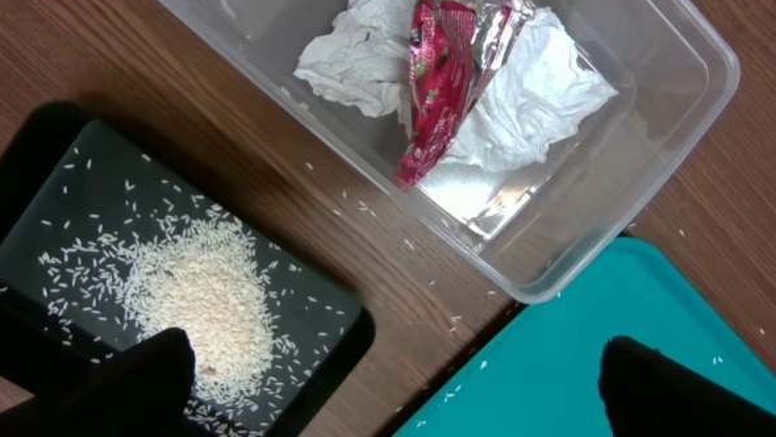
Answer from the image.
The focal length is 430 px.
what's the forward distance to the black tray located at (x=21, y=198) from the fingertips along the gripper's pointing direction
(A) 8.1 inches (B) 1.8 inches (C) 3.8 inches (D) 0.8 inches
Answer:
A
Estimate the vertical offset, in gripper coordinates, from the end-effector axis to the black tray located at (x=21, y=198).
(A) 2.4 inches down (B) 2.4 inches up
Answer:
A
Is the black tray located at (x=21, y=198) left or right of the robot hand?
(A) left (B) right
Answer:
A
